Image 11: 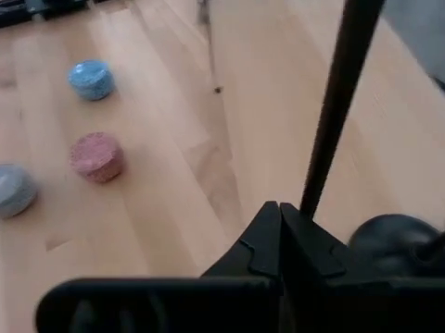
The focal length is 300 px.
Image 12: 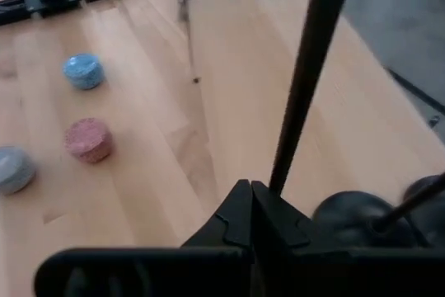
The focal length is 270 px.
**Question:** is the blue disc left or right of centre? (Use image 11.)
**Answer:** Left

